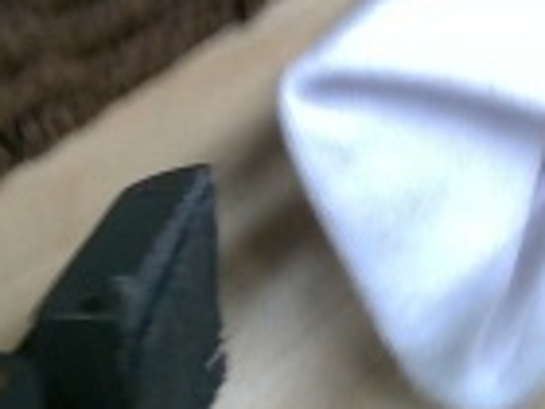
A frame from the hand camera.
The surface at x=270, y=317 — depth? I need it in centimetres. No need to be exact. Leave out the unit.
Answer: 14
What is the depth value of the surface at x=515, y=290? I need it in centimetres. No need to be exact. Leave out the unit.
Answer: 12
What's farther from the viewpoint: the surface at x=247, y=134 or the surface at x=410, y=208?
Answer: surface at x=247, y=134
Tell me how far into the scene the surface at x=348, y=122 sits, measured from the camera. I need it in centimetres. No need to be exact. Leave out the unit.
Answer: 13
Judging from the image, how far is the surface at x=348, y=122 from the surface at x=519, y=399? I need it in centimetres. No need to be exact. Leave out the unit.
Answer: 5
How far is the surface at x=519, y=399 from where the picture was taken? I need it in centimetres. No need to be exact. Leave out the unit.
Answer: 12
